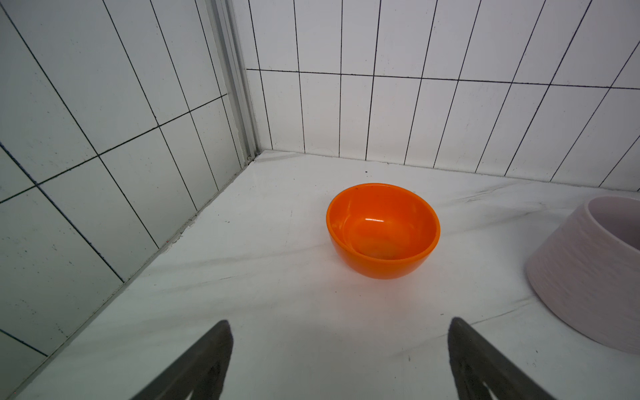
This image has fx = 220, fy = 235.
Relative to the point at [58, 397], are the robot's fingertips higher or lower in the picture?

Higher

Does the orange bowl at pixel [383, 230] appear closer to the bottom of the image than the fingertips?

No

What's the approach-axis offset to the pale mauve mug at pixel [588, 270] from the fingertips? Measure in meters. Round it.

0.07 meters

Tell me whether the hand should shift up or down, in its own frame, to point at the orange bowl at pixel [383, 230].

Down

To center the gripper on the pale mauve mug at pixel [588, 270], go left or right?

Right

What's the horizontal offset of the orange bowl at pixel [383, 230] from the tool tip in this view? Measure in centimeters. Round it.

Right: 6 centimeters

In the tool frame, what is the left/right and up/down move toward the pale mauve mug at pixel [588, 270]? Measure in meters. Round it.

Right: 0.21 meters; down: 0.04 meters

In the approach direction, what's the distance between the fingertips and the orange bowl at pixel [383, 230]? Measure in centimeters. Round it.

16 centimeters

